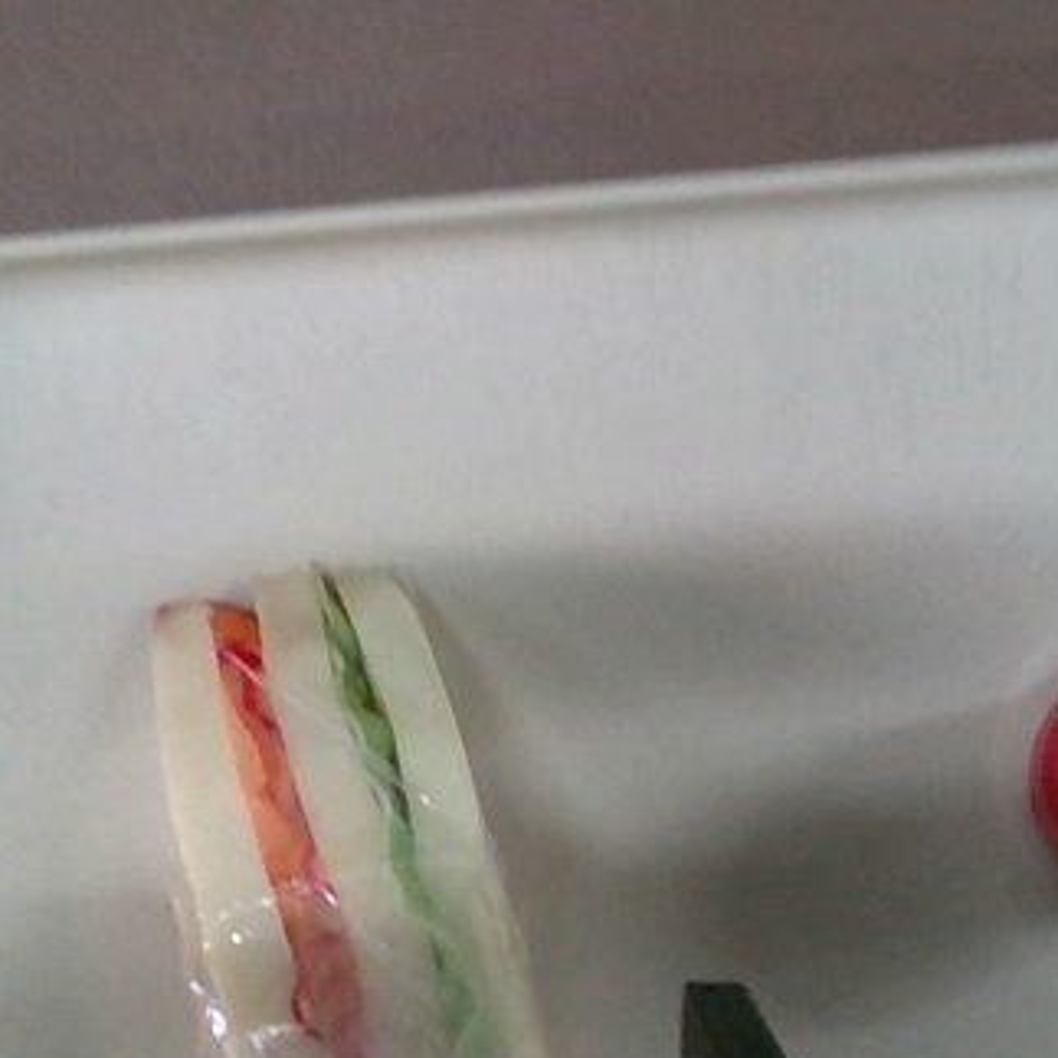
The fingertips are 3.4 inches off the table.
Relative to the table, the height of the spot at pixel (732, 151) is 0.0 inches.
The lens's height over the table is 9.5 inches.
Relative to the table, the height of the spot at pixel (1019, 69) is 0.0 inches.
